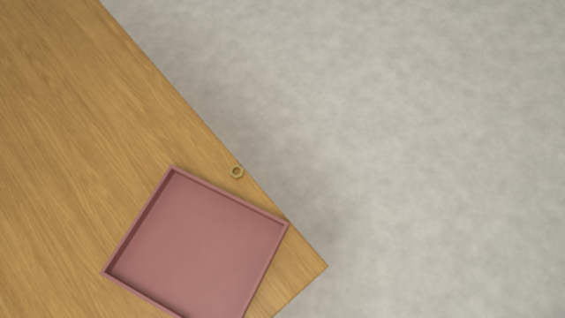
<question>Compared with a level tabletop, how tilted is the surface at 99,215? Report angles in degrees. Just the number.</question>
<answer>0</answer>
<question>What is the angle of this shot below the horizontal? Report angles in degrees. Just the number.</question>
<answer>68</answer>
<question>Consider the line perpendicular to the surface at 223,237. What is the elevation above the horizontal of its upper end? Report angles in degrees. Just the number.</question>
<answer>90</answer>
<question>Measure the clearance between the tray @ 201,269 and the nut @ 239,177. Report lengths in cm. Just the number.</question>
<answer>3.4</answer>
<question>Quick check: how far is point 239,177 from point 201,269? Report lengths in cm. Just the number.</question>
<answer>18.4</answer>
